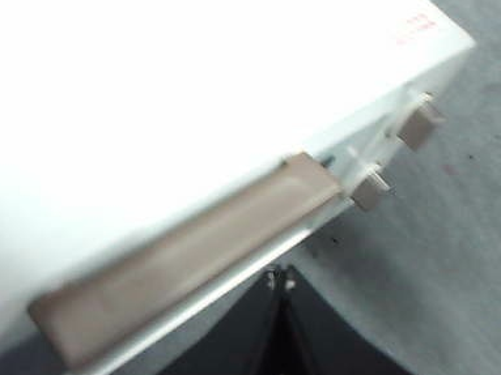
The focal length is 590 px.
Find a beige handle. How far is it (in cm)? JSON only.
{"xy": [92, 314], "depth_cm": 20.1}
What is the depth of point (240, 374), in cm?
8.4
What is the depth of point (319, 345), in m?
0.092
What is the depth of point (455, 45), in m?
0.338
